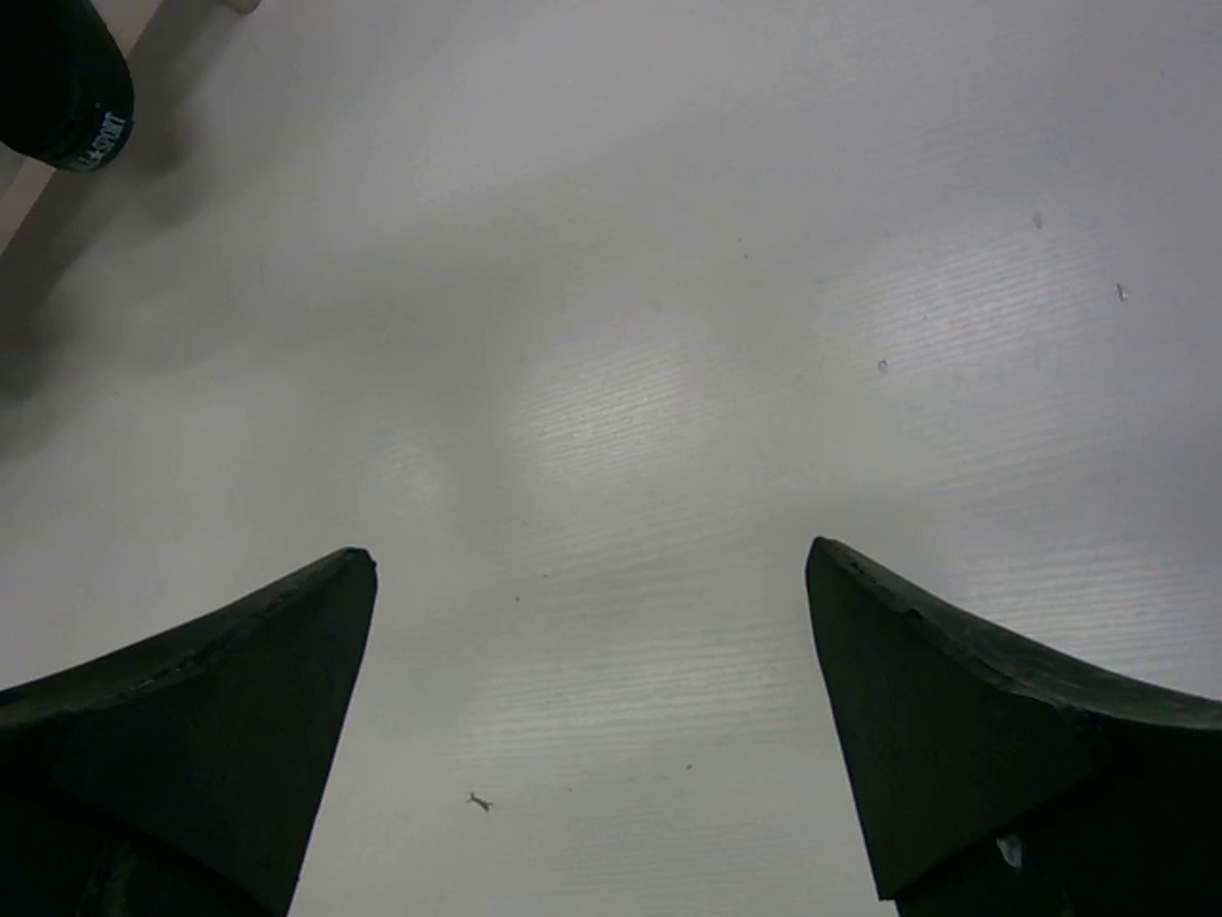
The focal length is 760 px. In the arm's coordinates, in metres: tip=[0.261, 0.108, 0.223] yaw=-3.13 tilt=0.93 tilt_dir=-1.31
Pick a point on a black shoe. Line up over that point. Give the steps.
Black shoe: at (65, 81)
Going straight down, the gripper lands at: (750, 512)
Error right in the picture ≈ -0.274 m
Error up in the picture ≈ 0.192 m
Picture right, in the arm's axes = (cos(yaw), sin(yaw)) = (cos(-3.13), sin(-3.13)) = (-1.000, -0.012)
Picture up, in the arm's axes = (-sin(yaw), cos(yaw)) = (0.012, -1.000)
Move = error right × picture right + error up × picture up = -0.274 × (-1.000, -0.012) + 0.192 × (0.012, -1.000) = (0.276, -0.189) m
New position = tip + move = (0.261, 0.108) + (0.276, -0.189) = (0.537, -0.081) m
Distance to move = √(0.276² + (-0.189)²) = 0.335 m
Lined up before the move (within 0.02 m)? 0.335 ≥ 0.02, so no
